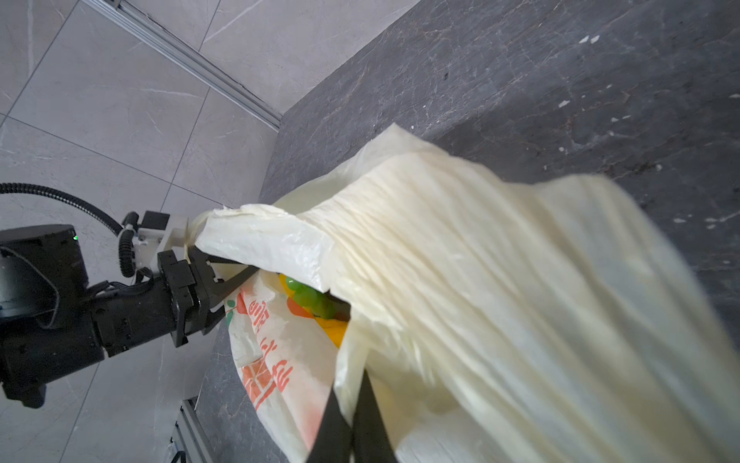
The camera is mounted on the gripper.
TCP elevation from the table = 5.6 inches
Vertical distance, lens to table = 8.6 inches
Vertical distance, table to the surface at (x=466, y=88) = 0.0 inches
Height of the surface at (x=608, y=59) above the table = 0.0 inches
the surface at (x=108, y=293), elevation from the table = 8.3 inches
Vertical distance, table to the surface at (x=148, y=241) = 7.6 inches
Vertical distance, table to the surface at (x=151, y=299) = 7.0 inches
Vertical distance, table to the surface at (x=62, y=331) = 9.0 inches
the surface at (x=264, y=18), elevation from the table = 5.8 inches
